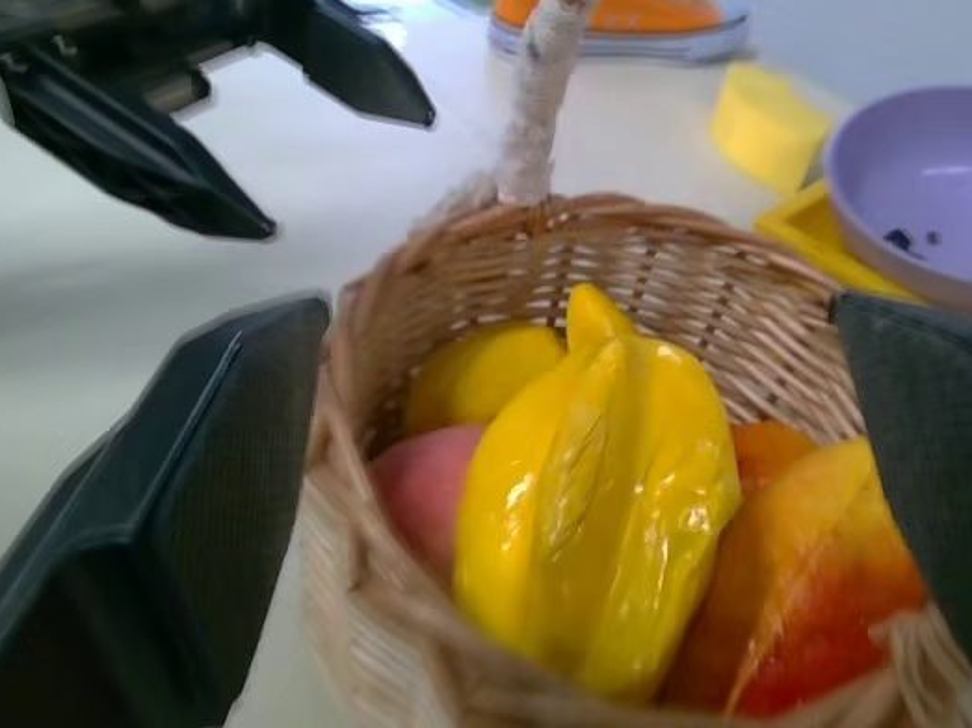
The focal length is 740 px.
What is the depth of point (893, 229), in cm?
41.4
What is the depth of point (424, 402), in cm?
26.7
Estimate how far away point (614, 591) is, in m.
0.177
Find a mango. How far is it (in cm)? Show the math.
Location: (474, 374)
Edges: (407, 433), (533, 325)
Size in pixels = √((533 − 407)² + (433 − 325)²) = 166 px
Physical size ≈ 6.3 cm
Distance = focal length × physical size / size in pixels = 740 × 6.3 / 166 = 28.1 cm
